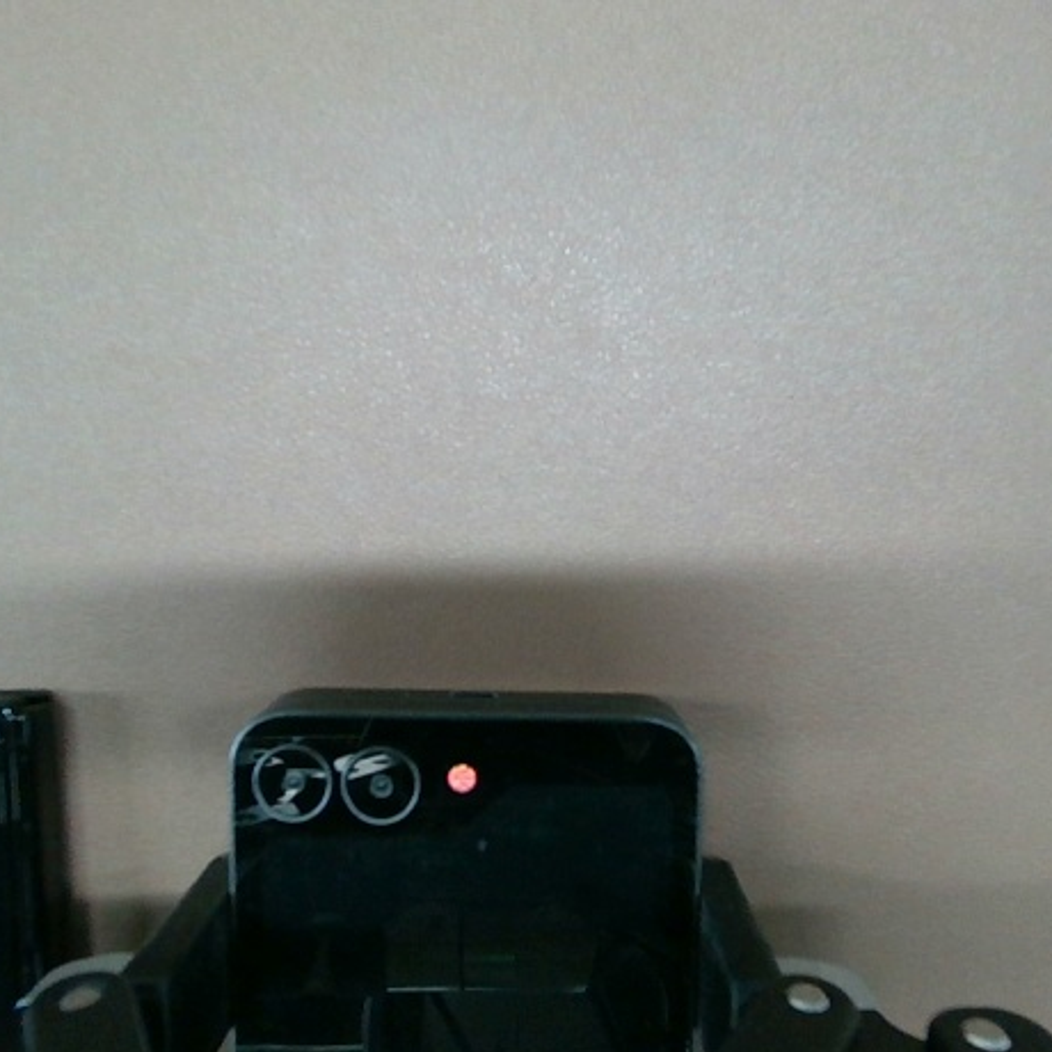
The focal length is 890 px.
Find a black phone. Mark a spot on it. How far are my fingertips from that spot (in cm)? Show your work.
Where the fingertips would meet: pixel (470, 894), depth ≈ 16.4 cm
Black phone: pixel (465, 870), depth ≈ 12.9 cm
Forward = object depth - fingertip depth = 12.9 - 16.4 = -3.5 cm
Right of the fingertips ≈ 0.1 cm
Down from the fingertips ≈ -1.7 cm
Distance = √(forward² + right² + down²) = √((-3.5)² + 0.1² + (-1.7)²) = 3.9 cm
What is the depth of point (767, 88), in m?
0.14
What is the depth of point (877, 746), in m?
0.14
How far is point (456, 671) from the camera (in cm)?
14.6
